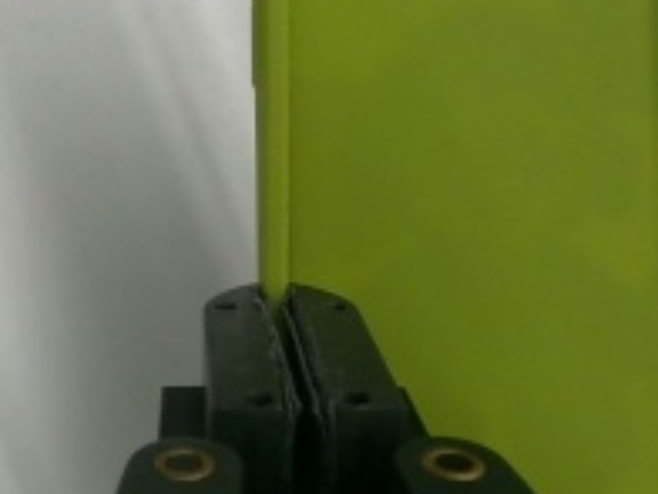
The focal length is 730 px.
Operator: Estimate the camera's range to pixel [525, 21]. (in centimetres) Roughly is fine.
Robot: The camera is 11 centimetres from pixel [525, 21].
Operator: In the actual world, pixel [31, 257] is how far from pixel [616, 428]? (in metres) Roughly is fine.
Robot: Approximately 0.12 metres.
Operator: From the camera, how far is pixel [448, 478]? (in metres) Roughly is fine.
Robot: I'd estimate 0.07 metres.
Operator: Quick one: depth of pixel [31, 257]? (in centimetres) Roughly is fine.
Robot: Roughly 16 centimetres from the viewpoint.
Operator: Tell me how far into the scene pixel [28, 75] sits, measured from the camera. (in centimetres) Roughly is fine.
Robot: The camera is 18 centimetres from pixel [28, 75].
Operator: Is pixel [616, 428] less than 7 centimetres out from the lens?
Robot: No
